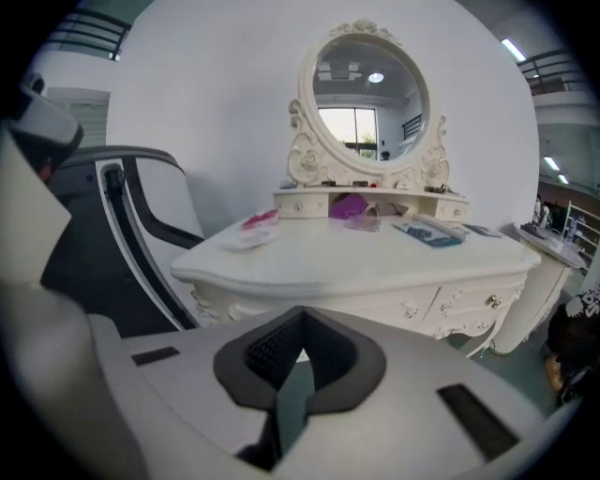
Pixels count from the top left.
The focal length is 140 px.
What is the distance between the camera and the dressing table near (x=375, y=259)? Around 20.1 cm.
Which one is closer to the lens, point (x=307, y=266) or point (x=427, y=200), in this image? Point (x=307, y=266), by the look of it.
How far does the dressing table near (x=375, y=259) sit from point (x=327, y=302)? 9.9 cm or so.
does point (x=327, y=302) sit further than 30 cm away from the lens No.
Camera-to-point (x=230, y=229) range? Looks like 37.2 cm.
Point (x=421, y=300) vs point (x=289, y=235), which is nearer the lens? It looks like point (x=421, y=300) is nearer.
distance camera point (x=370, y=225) It's 32.0 cm away.
